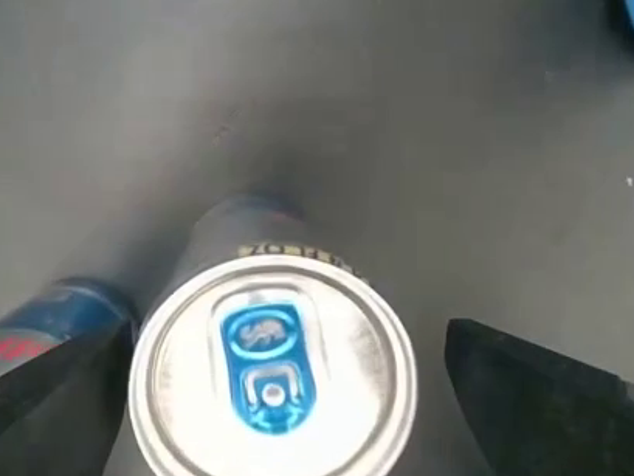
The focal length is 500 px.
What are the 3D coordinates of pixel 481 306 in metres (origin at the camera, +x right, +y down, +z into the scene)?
(0.074, 0.031, 0.238)

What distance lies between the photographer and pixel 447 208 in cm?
22.7

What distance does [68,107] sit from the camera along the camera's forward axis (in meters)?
0.194

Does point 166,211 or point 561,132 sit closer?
point 166,211

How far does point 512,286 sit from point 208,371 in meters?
0.186

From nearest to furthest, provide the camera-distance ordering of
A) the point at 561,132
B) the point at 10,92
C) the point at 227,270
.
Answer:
the point at 227,270, the point at 10,92, the point at 561,132

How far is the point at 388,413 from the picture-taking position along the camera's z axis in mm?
91

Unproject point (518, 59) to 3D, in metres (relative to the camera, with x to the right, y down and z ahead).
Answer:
(0.082, -0.073, 0.222)

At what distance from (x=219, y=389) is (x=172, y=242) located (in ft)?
0.437

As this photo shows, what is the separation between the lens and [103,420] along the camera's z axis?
8.5 centimetres

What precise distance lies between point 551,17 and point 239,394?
20.9cm

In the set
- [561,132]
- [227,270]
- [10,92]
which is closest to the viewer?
[227,270]

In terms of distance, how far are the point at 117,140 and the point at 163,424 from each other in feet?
0.479

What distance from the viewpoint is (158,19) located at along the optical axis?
0.195 metres

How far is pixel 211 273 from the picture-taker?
0.276 feet

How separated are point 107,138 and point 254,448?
0.155m

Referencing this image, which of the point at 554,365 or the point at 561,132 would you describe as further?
the point at 561,132

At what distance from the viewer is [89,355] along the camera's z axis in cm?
8.0

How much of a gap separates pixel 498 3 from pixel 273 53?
9.3cm

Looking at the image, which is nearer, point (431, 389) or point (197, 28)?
point (197, 28)

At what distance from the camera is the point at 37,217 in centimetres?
19.8

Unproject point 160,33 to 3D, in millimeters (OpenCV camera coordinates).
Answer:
(-62, -81, 196)

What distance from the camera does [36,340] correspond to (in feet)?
0.485
